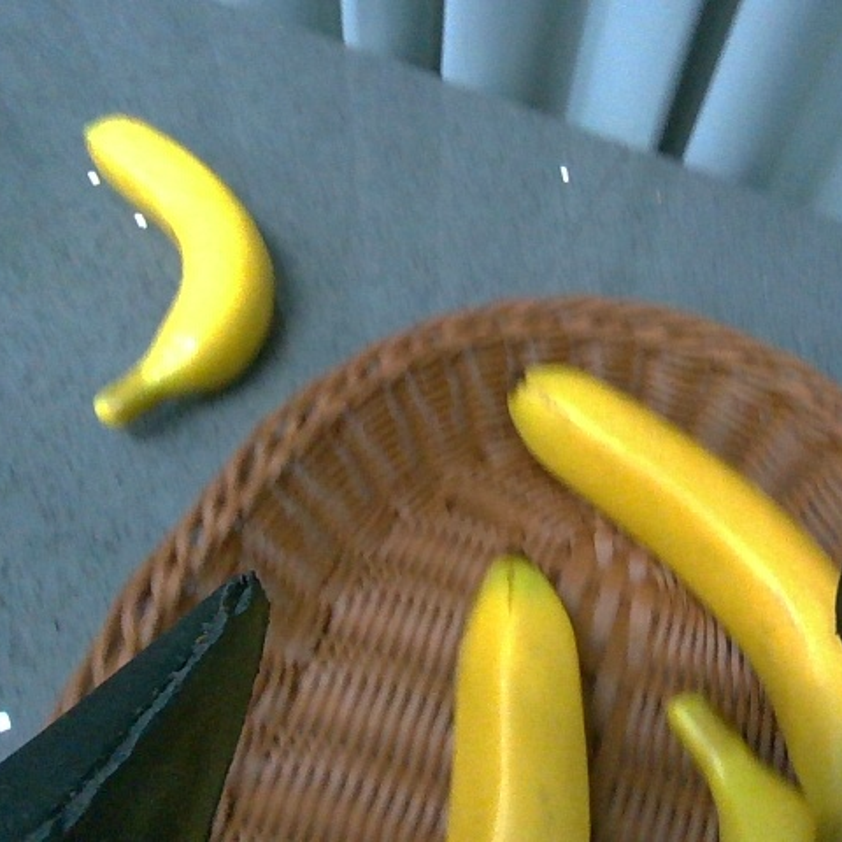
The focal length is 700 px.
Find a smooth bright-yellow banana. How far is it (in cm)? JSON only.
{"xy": [520, 762], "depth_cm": 19.4}
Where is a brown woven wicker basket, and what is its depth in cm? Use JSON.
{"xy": [372, 499], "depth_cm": 26.4}
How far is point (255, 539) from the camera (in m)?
0.22
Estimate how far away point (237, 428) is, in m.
0.30
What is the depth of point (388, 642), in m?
0.25
